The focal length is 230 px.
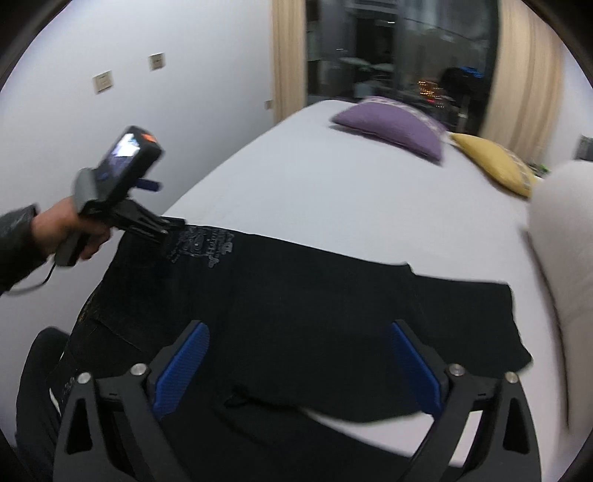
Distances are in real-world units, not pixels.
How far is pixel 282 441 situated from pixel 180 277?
25.2 cm

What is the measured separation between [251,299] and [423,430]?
26.4 cm

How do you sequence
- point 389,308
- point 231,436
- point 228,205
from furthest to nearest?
point 228,205
point 389,308
point 231,436

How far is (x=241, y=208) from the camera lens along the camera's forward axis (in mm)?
405

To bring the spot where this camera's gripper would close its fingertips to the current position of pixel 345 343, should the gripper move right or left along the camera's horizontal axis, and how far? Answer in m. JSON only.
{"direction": "right", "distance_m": 0.054}

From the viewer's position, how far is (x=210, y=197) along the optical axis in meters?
0.43

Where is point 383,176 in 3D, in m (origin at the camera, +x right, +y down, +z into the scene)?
(0.201, -0.191, 0.481)

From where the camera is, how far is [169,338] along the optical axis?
24.3cm

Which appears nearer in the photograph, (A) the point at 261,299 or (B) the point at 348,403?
(B) the point at 348,403

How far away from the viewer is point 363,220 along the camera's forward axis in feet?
1.25

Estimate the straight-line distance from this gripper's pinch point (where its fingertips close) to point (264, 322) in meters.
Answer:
0.14

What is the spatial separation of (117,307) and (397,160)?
0.71m

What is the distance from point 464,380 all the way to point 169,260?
363 millimetres

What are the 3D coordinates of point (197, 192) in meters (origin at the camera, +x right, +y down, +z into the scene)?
(-0.219, -0.146, 0.452)

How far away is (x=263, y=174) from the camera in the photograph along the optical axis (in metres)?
0.48

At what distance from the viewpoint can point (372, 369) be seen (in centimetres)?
22.2

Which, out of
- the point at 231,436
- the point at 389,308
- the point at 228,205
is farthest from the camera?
the point at 228,205

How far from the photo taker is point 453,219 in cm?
39.2

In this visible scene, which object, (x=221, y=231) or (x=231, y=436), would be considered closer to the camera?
(x=231, y=436)

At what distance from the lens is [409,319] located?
0.847 feet

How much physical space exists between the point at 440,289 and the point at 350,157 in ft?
1.35

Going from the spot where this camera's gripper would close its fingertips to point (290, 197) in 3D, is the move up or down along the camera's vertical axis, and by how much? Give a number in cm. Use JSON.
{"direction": "up", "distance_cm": 15.3}

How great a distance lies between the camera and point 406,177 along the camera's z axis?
48.4 cm

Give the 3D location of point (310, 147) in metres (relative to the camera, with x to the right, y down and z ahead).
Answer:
(0.037, -0.309, 0.579)

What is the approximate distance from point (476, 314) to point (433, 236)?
162 millimetres

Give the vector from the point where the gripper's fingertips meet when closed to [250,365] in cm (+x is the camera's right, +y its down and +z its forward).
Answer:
(-5.2, 8.1, 9.9)

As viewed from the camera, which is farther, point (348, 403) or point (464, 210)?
point (464, 210)
